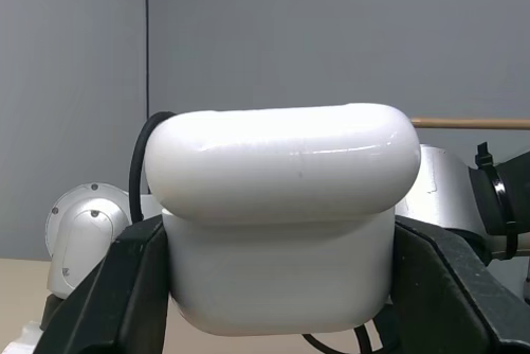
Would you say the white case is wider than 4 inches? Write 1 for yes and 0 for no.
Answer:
0
